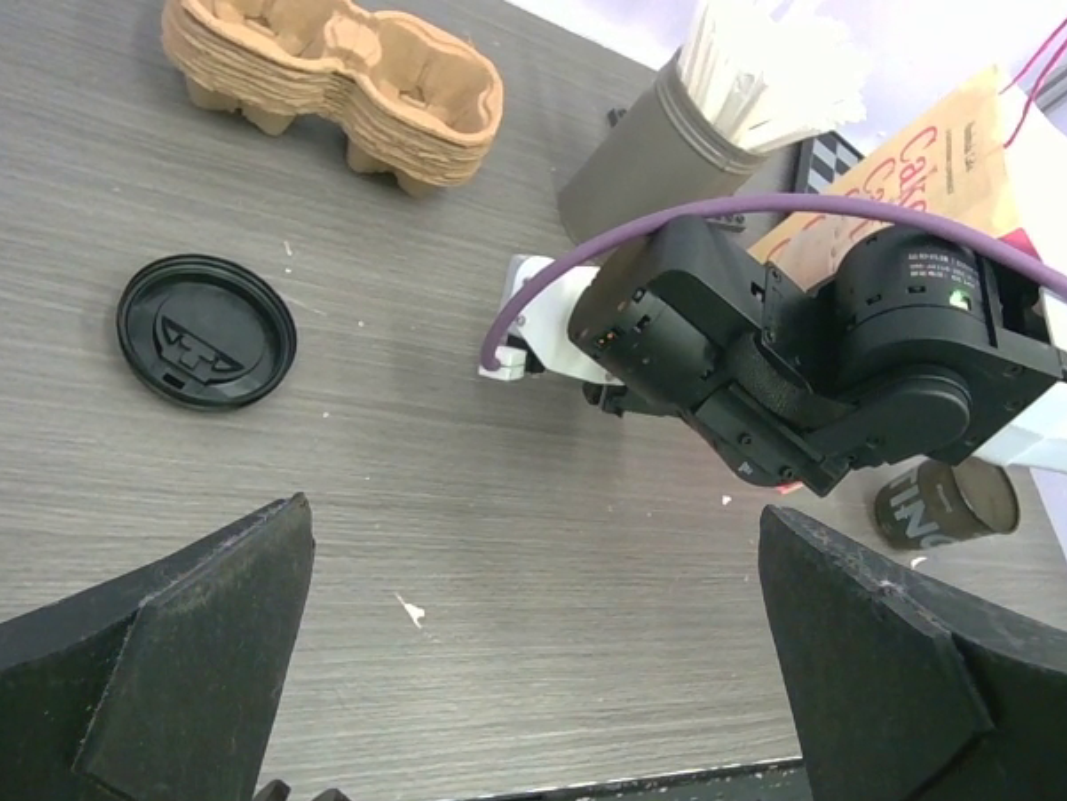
How wide is the lid near (205, 318), for grasping purposes?
=> My estimate is 92 millimeters.
